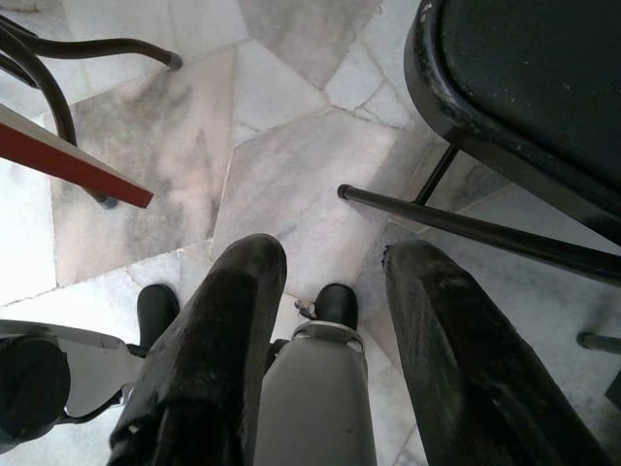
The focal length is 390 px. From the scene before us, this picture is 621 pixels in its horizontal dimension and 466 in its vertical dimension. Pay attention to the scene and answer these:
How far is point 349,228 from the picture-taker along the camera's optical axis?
0.652m

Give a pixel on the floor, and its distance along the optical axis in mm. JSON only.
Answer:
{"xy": [291, 175], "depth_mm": 665}

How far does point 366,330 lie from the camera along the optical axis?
2.098 ft

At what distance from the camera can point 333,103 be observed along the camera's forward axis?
2.183ft

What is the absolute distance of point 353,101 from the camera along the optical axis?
0.662m

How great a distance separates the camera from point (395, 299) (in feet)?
0.329

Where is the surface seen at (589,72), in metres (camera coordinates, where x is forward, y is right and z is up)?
(0.222, 0.157, 0.088)

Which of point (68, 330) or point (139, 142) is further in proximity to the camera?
point (139, 142)

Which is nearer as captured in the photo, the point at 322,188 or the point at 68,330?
the point at 68,330

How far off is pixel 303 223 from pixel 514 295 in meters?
0.353

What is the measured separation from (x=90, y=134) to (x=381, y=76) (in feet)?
1.708

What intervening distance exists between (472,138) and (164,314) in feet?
1.835

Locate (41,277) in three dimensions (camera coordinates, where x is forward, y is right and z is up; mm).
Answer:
(694, -475, -87)

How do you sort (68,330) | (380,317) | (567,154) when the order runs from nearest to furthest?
(567,154) < (68,330) < (380,317)

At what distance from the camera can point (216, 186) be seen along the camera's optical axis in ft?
2.217

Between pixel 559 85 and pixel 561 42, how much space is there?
2.6 cm

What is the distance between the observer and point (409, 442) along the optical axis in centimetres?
62.1

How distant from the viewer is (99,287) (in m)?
0.683
